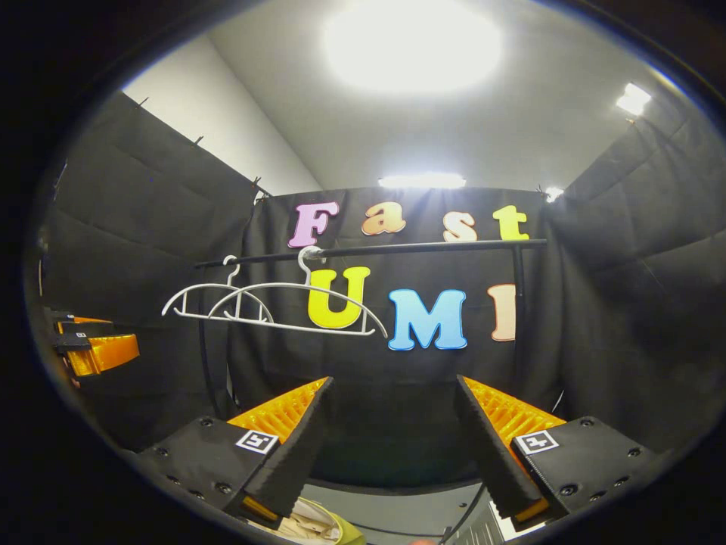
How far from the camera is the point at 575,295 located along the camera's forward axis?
0.810m

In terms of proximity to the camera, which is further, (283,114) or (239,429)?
(283,114)

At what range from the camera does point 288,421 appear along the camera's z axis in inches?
3.98

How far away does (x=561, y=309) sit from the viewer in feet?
2.785

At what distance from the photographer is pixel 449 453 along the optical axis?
799mm

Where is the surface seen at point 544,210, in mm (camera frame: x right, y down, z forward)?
(1004, -412, 1044)

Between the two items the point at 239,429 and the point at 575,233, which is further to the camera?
the point at 575,233

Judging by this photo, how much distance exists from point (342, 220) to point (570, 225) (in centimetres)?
123.9

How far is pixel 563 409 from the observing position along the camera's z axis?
682 mm

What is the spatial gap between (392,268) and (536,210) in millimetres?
912

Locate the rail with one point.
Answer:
(380, 250)

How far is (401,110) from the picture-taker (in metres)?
1.679

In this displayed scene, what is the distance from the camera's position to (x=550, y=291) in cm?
88.9

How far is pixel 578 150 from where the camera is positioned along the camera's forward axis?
1412mm

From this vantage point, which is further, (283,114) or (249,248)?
(283,114)

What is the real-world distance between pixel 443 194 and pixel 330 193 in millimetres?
638

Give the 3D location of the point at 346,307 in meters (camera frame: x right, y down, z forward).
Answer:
(-0.074, 0.175, 1.058)

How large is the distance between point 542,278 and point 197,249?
66.45 inches
